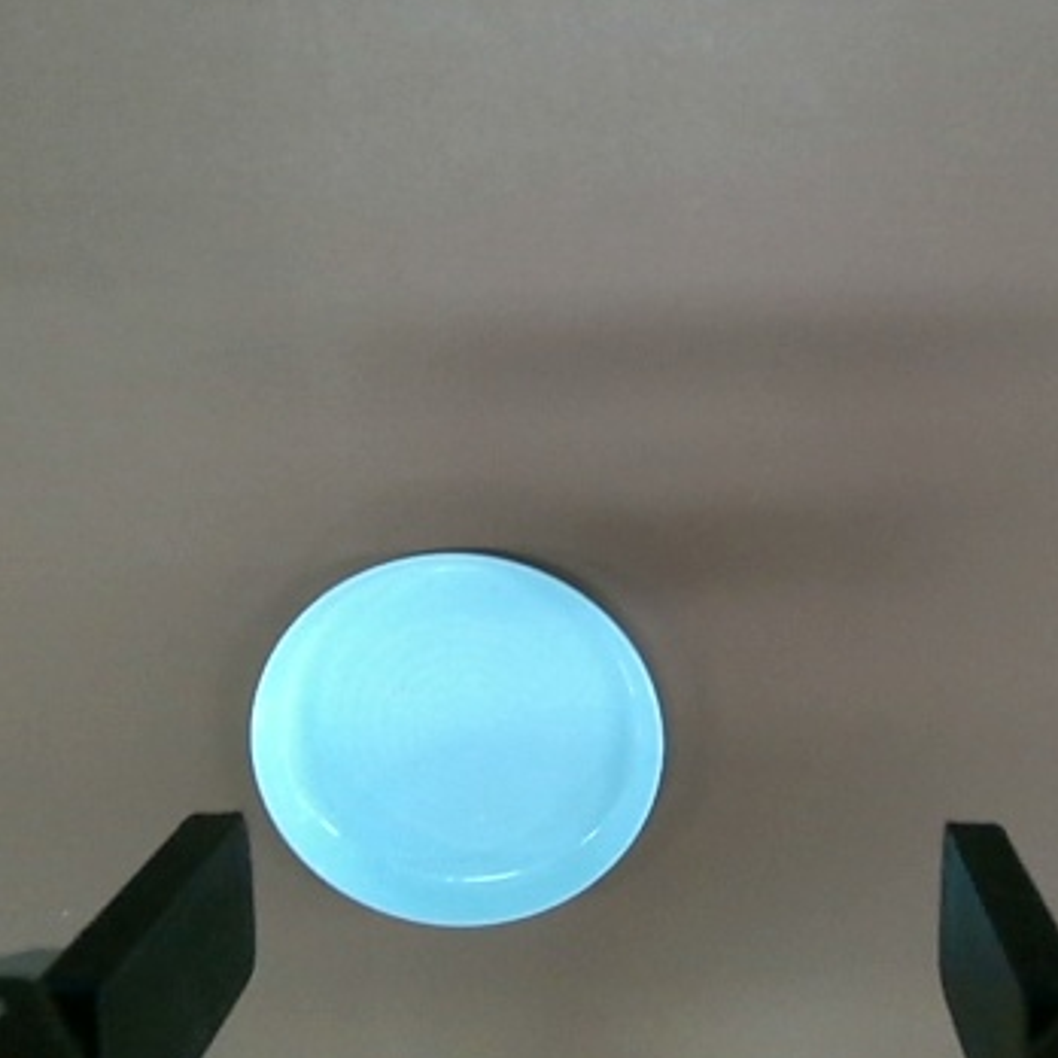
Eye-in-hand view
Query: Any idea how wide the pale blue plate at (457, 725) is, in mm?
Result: About 186 millimeters, judging by the image.
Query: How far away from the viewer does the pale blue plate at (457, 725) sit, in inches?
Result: 21.5 inches.
